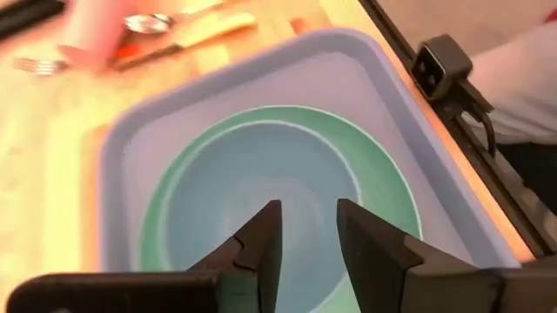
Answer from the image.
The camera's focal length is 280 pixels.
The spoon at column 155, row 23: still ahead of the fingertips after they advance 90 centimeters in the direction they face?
No
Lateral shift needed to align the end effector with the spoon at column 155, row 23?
196 millimeters left
